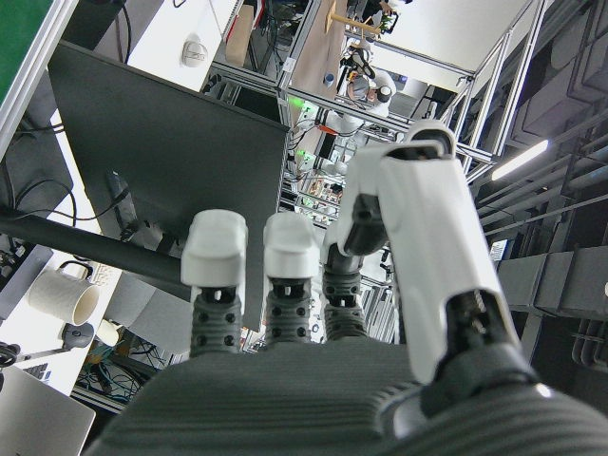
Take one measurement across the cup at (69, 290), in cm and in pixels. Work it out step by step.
Actual size ~ 11.7 cm
Edge pixels: (38, 276), (97, 302)
Size in the image = sqrt((97 - 38)**2 + (302 - 276)**2) = 64 px
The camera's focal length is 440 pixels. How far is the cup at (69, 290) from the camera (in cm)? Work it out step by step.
Depth = focal length * actual size / size in the image = 440 * 11.7 / 64 = 80.4 cm
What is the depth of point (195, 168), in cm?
56.4
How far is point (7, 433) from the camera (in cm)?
75.1
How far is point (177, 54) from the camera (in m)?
1.050
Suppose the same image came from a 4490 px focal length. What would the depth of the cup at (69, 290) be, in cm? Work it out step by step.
Depth = focal length * actual size / size in the image = 4490 * 11.7 / 64 = 820.8 cm
